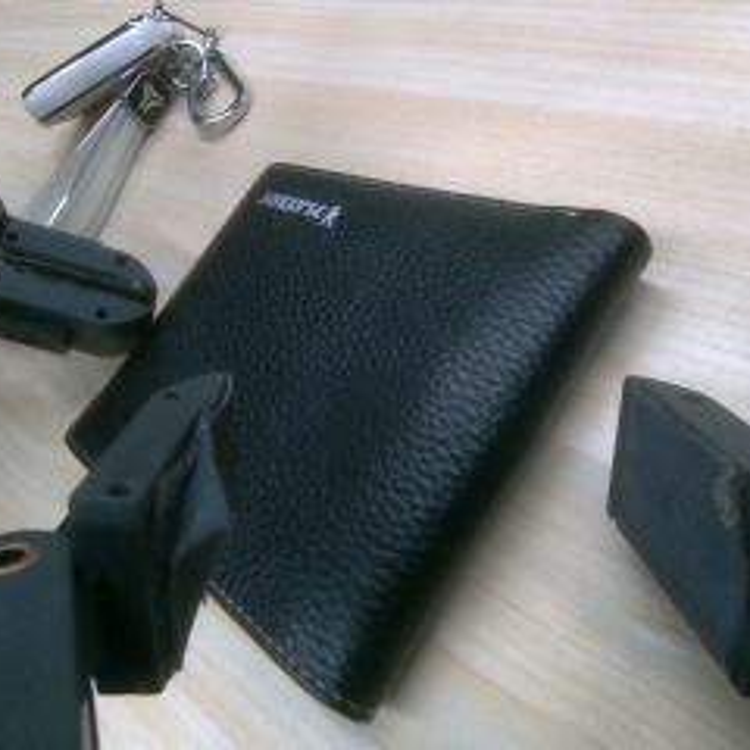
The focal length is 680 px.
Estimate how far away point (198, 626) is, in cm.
15.3
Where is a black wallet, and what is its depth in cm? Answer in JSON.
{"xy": [398, 307], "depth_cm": 14.2}
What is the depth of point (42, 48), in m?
0.347
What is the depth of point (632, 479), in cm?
9.2
